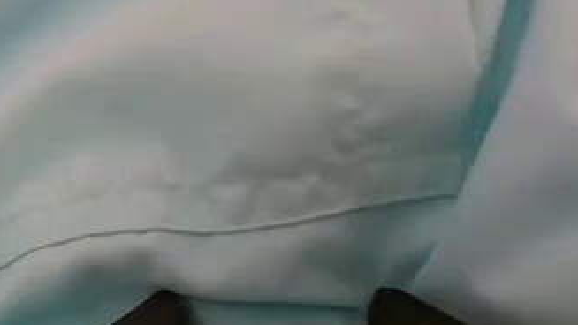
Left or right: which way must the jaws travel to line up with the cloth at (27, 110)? Left
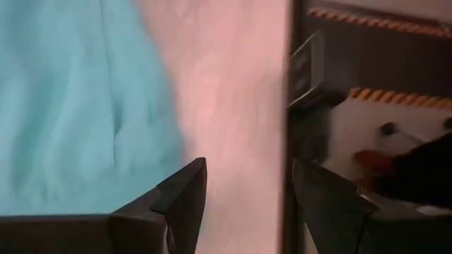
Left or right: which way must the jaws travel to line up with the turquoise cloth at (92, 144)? Left
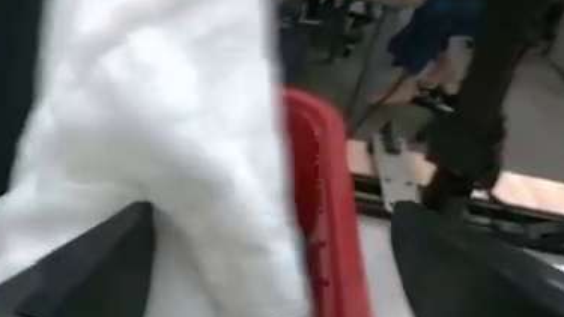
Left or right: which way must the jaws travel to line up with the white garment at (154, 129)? Left
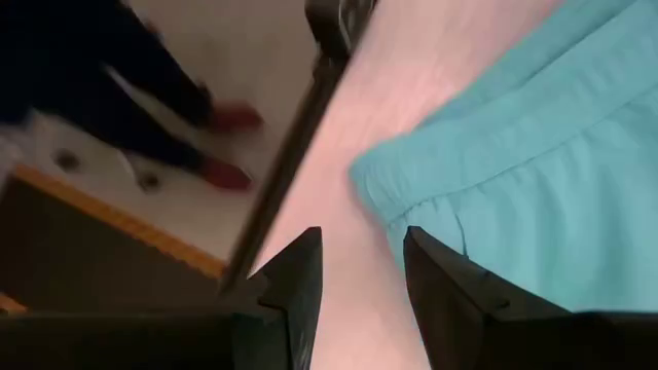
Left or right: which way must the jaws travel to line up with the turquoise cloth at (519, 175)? Right
